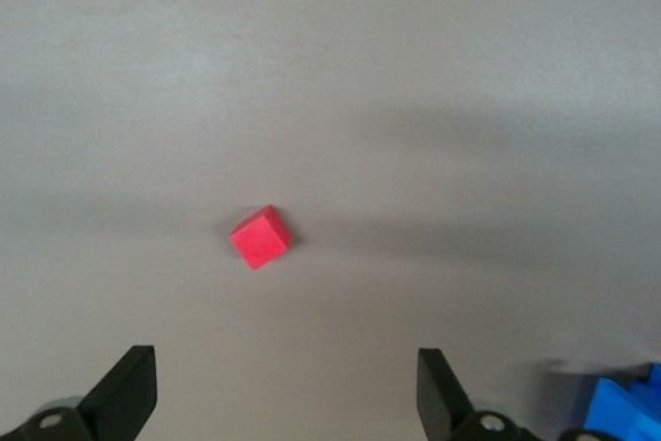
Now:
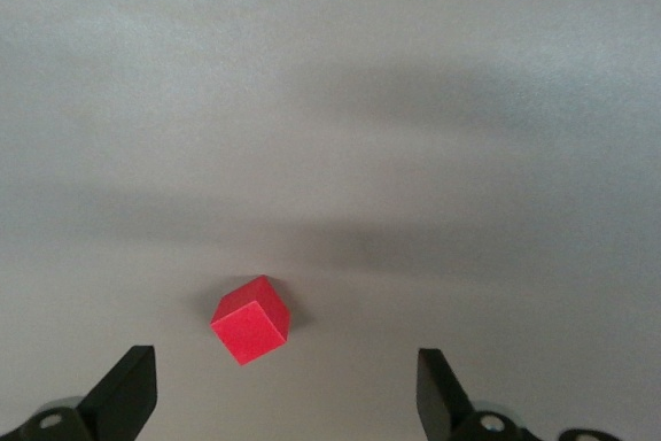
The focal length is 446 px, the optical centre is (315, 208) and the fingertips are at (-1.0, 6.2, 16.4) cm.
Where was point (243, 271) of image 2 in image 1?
[255, 203]
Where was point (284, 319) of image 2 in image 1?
[285, 236]
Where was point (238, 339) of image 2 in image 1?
[250, 247]
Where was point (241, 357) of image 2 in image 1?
[253, 263]
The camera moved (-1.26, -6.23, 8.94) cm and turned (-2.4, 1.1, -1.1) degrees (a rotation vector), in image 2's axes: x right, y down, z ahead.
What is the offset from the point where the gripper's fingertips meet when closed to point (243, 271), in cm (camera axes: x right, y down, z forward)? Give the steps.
In image 1: (255, 203)
Lens distortion: small
Corrected for the turn = (255, 203) rotated by (2.4, -1.1, 1.1) degrees = (246, 183)
Shift in y = 183 - 271 = -88 px
Pixels from centre = 183 - 208 = -25 px
Depth = (focal length · move down - pixels from centre · move ahead) / shift = (446 · (-6.23) - (-25) · 8.94) / (-88) = (-2778.58 - (-223.5)) / (-88) = -2555.08 / (-88) = 29.0 cm
Right of the camera = (x - centre x) · depth / focal length = (243 - 315) · 29.0 / 446 = -4.7 cm
Down from the camera = (y - centre y) · depth / focal length = (271 - 208) · 29.0 / 446 = 4.1 cm
From the fingertips = (right, down, depth) - fingertips = (-4.7, 4.1, 29.0) - (-1.0, 6.2, 16.4) = (-3.7, -2.1, 12.6) cm
Would the fingertips close on that exact spot? no
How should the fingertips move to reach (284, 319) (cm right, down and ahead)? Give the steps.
In image 1: (285, 236)
Lens distortion: small
Corrected for the turn = (285, 236) rotated by (2.4, -1.1, 1.1) degrees = (276, 217)
Shift in y = 217 - 319 = -102 px
Pixels from centre = 217 - 208 = 9 px
Depth = (focal length · move down - pixels from centre · move ahead) / shift = (446 · (-6.23) - 9 · 8.94) / (-102) = (-2778.58 - 80.46) / (-102) = -2859.04 / (-102) = 28.0 cm
Right of the camera = (x - centre x) · depth / focal length = (284 - 315) · 28.0 / 446 = -1.9 cm
Down from the camera = (y - centre y) · depth / focal length = (319 - 208) · 28.0 / 446 = 7.0 cm
From the fingertips = (right, down, depth) - fingertips = (-1.9, 7.0, 28.0) - (-1.0, 6.2, 16.4) = (-0.9, 0.8, 11.6) cm
Would the fingertips close on that exact spot? no
